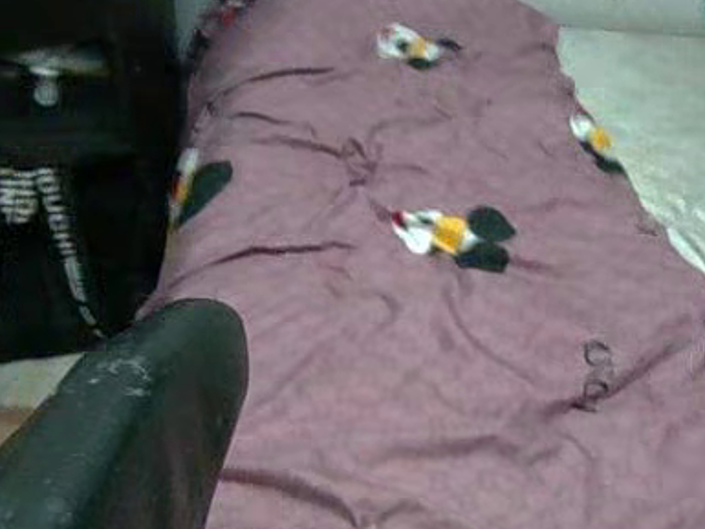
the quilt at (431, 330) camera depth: 60 cm
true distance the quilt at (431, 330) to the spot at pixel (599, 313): 15 cm
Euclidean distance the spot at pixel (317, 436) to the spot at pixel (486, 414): 12 cm
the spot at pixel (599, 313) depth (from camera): 61 cm
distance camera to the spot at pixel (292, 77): 95 cm
